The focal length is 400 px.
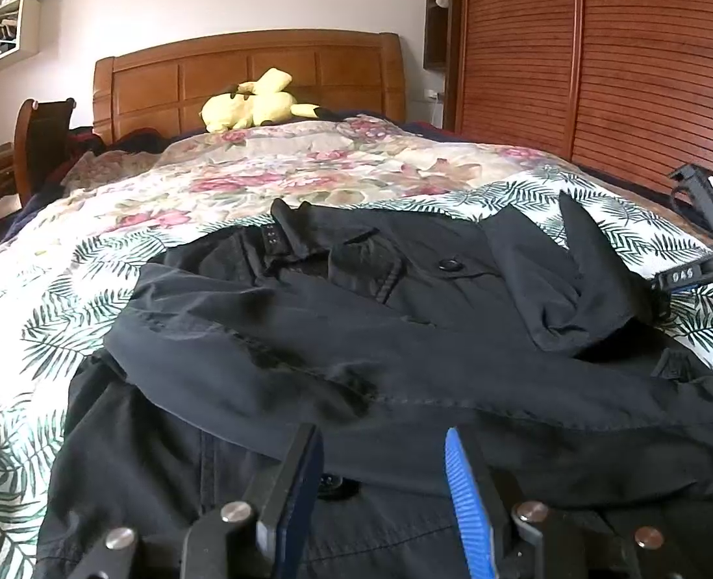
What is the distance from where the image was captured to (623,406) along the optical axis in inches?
8.09

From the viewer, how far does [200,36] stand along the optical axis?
150.7cm

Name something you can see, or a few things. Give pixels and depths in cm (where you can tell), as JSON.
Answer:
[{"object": "yellow plush toy", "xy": [256, 108], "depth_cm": 149.4}, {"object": "crumpled sleeve", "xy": [578, 291]}, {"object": "wooden headboard", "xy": [247, 71], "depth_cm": 158.4}, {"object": "wooden wardrobe", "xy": [649, 45], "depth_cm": 66.2}, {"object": "large black coat", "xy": [392, 369], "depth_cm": 26.7}, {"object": "floral cover", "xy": [293, 160]}]

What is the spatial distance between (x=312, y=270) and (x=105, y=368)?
9.14 inches

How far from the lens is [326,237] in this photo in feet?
1.582

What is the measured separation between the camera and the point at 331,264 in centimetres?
41.3

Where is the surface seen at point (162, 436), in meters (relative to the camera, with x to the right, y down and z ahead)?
(-0.116, 0.082, 0.202)

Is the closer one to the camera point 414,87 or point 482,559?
point 482,559

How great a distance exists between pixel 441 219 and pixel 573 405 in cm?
33.4

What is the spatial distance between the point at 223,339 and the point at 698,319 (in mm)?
476

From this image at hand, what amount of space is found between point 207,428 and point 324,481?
76mm

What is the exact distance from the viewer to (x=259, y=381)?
0.723 feet

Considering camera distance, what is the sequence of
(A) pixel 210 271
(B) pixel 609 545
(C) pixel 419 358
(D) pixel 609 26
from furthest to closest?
1. (D) pixel 609 26
2. (A) pixel 210 271
3. (C) pixel 419 358
4. (B) pixel 609 545

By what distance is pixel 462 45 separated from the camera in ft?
4.773

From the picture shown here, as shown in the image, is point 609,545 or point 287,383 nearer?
point 609,545

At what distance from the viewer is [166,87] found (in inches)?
58.61

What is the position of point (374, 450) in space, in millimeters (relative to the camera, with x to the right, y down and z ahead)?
(9, 83, 195)

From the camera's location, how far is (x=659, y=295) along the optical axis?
308 millimetres
